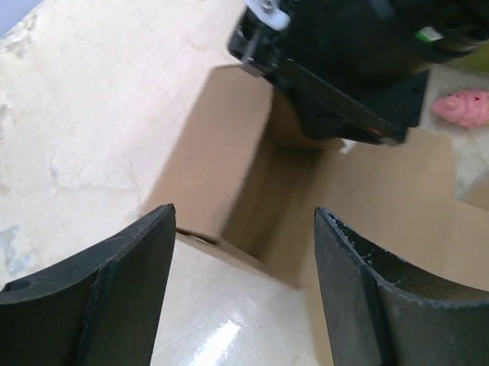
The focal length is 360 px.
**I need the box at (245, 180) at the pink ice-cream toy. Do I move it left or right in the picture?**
Right

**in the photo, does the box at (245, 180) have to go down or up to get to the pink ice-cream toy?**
Up

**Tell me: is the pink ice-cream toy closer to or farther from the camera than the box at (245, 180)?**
Farther

